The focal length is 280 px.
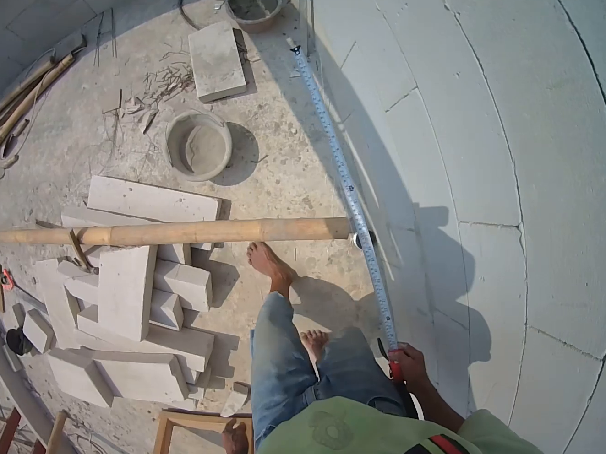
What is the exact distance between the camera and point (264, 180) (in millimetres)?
1106

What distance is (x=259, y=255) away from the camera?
43.48 inches

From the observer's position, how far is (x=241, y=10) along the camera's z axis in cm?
93.0

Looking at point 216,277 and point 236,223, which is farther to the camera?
point 216,277

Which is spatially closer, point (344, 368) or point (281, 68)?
point (344, 368)

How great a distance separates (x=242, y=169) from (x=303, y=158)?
0.816 ft

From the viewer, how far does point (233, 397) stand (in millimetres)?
1113

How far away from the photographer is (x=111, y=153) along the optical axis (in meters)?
1.004

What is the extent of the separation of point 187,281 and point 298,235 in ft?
1.457

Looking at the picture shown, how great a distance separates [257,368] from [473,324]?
21.10 inches

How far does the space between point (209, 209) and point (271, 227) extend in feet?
1.022

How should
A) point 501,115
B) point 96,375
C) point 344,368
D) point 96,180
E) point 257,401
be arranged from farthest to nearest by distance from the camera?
point 96,180 > point 96,375 > point 344,368 > point 257,401 > point 501,115

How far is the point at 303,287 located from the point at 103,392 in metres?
0.980

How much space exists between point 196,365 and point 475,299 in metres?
0.966

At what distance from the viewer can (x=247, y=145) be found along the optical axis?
42.85 inches

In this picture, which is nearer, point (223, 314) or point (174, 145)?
point (174, 145)

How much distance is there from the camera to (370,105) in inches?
31.23

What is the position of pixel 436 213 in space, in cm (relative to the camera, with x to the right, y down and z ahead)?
(33.2, -3.3, 64.2)

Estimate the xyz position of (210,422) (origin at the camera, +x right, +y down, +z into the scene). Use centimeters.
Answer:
(-45.7, 98.8, 110.7)

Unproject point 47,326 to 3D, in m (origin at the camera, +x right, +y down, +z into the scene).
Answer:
(-1.392, 0.552, 0.980)

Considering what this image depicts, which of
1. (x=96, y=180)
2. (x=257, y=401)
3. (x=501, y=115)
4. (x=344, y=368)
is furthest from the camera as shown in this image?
(x=96, y=180)

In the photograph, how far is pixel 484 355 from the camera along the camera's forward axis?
0.527 metres

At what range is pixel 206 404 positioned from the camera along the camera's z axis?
1.156 m
